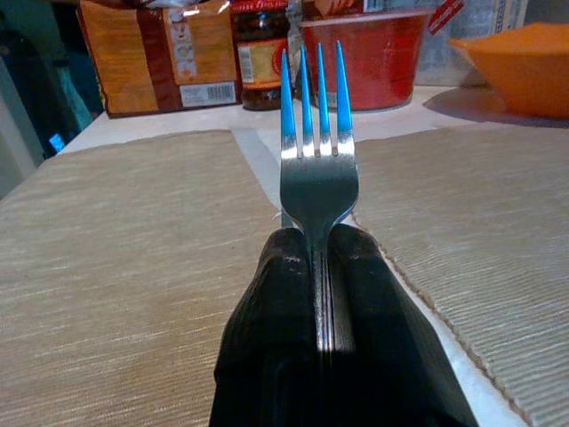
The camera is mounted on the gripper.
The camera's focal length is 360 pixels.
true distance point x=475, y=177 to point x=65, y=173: 28.6 centimeters.
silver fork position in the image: x=316, y=169
